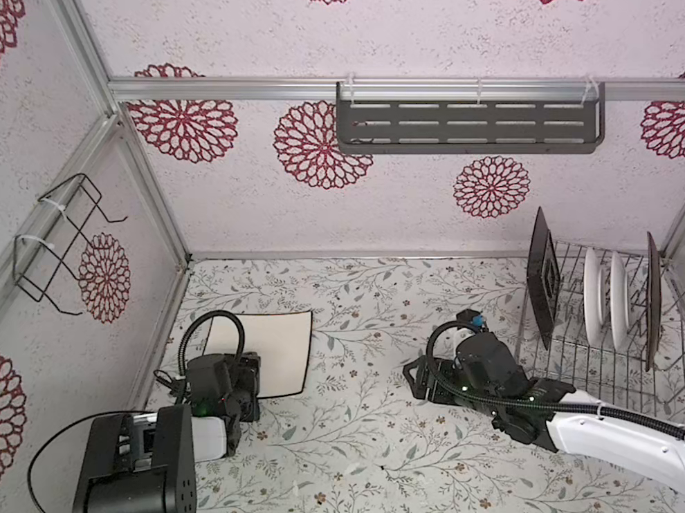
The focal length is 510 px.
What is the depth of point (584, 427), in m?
0.571
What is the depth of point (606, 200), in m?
1.174
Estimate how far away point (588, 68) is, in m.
0.932
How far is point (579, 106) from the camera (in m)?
0.957
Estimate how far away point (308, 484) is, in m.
0.894
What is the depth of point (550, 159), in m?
1.089
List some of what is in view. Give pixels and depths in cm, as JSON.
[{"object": "black square floral plate", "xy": [543, 274], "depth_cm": 92.9}, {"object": "black square plate yellow rim", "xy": [654, 274], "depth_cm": 93.1}, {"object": "round plate red rim", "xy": [620, 280], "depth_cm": 98.2}, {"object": "wire dish rack", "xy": [631, 330], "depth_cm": 101.3}, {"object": "white round plate", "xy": [594, 278], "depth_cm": 98.2}]
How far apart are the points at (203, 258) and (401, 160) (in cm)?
54.3
